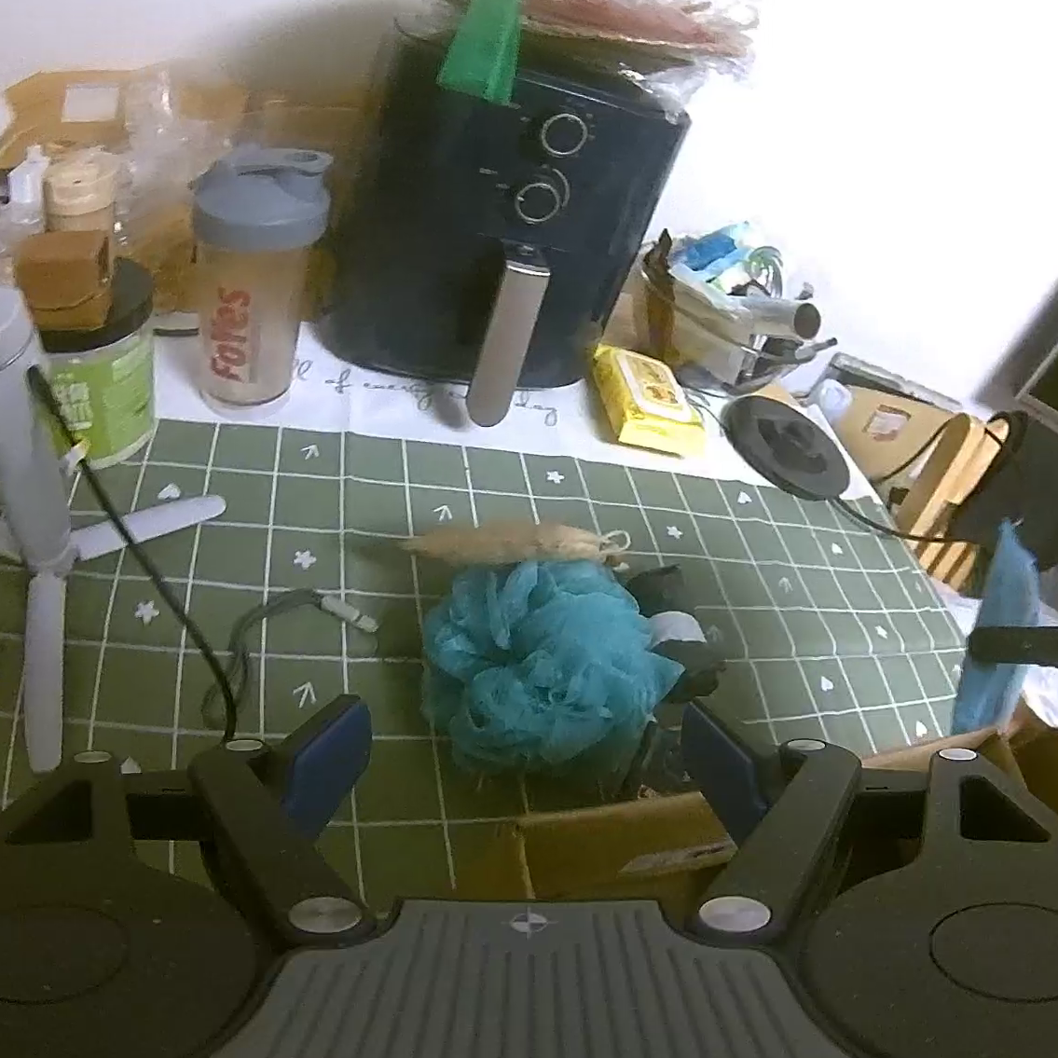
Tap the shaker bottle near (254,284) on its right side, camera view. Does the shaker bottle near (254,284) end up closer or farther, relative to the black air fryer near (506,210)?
farther
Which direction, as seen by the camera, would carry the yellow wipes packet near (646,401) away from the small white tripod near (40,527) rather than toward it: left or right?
right
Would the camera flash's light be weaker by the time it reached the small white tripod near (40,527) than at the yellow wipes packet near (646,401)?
no
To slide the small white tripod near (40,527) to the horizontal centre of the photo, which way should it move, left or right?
right
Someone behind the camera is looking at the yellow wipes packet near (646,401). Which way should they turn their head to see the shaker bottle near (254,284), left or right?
left
